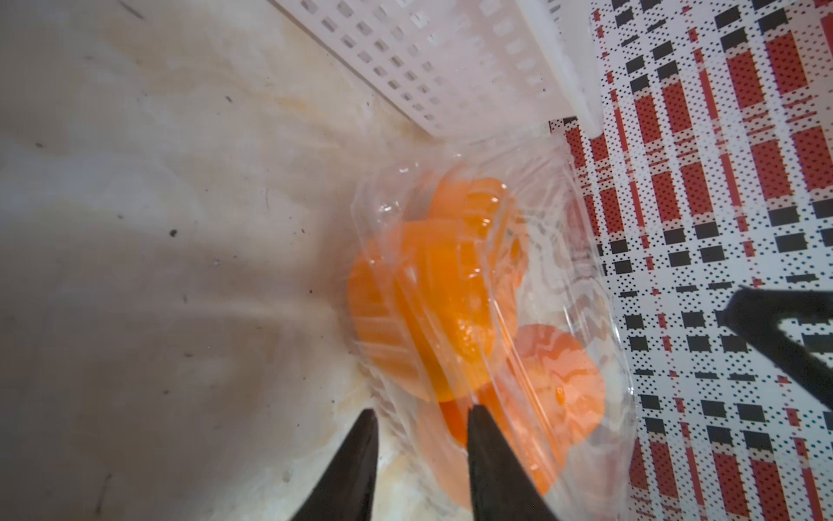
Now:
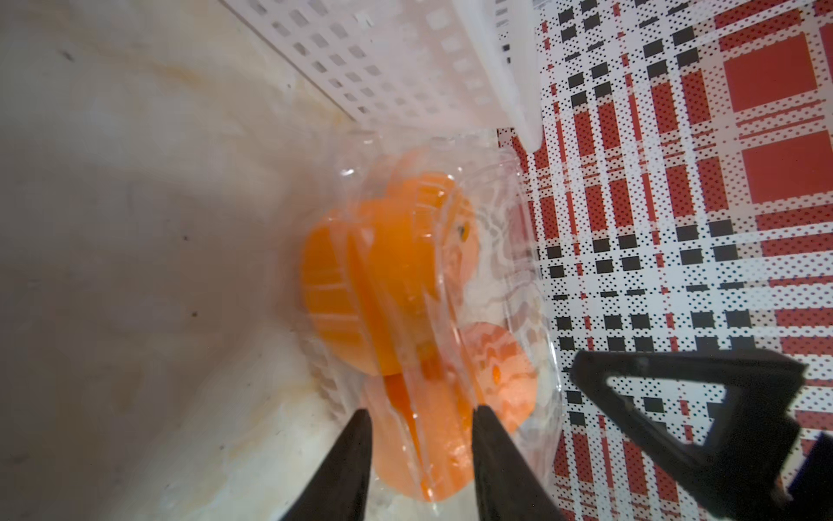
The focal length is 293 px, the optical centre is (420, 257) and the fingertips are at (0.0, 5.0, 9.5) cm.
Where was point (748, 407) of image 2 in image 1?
out of view
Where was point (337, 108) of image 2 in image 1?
[406, 119]
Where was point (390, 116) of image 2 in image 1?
[452, 119]
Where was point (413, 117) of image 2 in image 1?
[475, 116]
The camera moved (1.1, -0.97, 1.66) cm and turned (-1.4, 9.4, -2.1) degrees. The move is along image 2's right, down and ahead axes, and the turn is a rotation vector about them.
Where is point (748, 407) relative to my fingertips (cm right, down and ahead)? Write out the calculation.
Same point in image 1: out of view, so can't triangulate
Depth: about 11.9 cm
Right of the camera: about 13.4 cm
Down from the camera: about 5.7 cm
Offset = (right, down, depth) - fingertips = (13.4, 5.7, 11.9) - (0.0, 5.0, 9.5) = (13.4, 0.7, 2.4) cm
Would the fingertips close on that exact spot? no
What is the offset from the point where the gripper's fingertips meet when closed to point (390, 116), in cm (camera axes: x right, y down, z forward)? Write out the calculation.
Same point in image 1: (452, 119)
Lens distortion: small
Corrected for the turn = (452, 119) rotated by (1.4, -9.4, 2.1) degrees = (409, 111)
Shift in x = 409 - 390 = 19 px
Pixels from centre = 409 - 420 = -11 px
Depth = (focal length * move right - pixels from centre * move ahead) / shift = (293 * 1.1 - (-11) * 1.66) / 19 = (322.3 - (-18.26)) / 19 = 340.56 / 19 = 17.9 cm
Right of the camera: about -1.9 cm
Down from the camera: about -8.1 cm
Offset = (right, down, depth) - fingertips = (-1.9, -8.1, 17.9) - (0.0, 5.0, 9.5) = (-1.9, -13.1, 8.4) cm
Would the fingertips close on that exact spot? no
